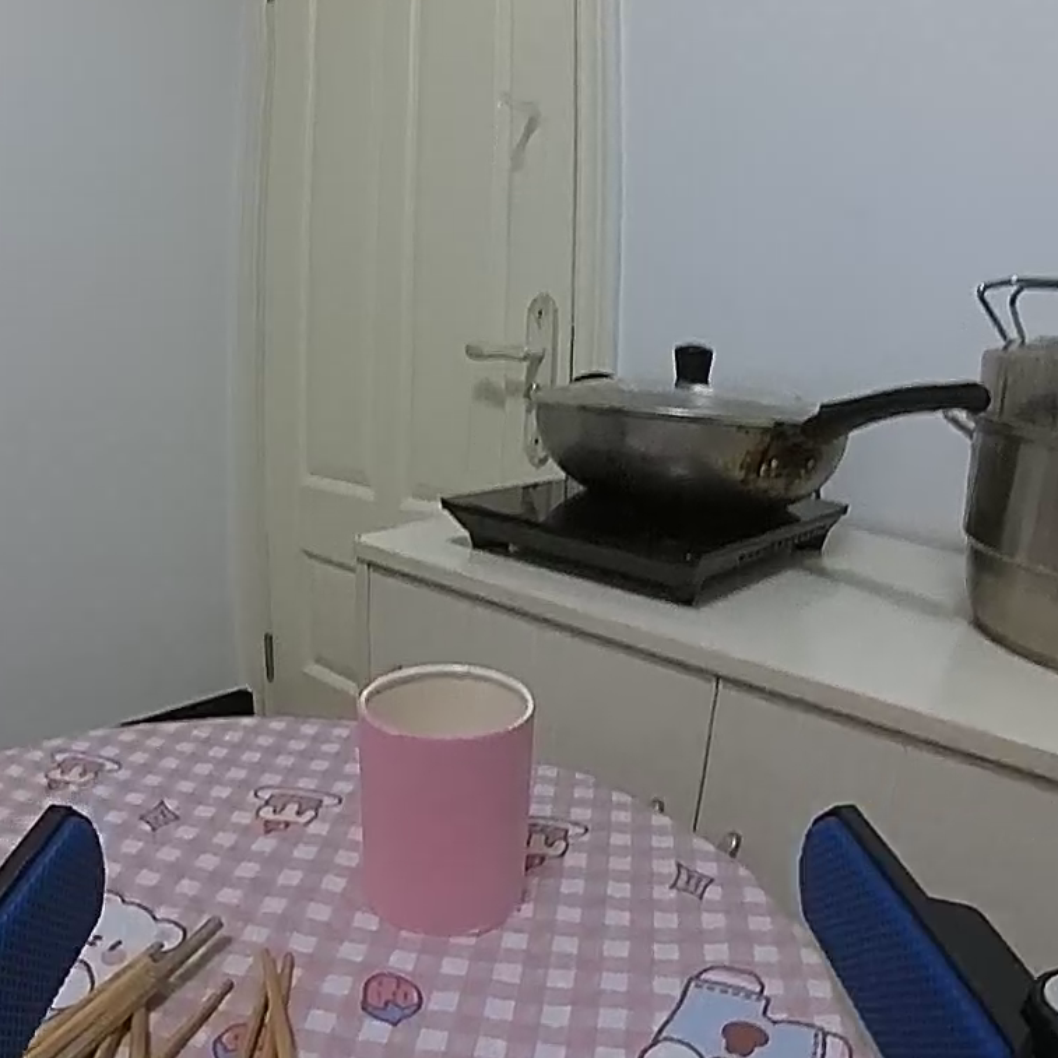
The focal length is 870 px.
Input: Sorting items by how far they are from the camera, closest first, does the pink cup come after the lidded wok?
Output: No.
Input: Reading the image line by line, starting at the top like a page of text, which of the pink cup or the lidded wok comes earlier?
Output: The lidded wok.
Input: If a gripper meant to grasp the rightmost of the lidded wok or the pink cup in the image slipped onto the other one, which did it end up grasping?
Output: The pink cup.
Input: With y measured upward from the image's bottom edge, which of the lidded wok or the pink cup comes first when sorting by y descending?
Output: The lidded wok.
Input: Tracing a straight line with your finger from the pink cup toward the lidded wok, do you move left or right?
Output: Right.
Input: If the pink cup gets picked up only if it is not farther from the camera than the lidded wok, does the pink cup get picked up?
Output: Yes.
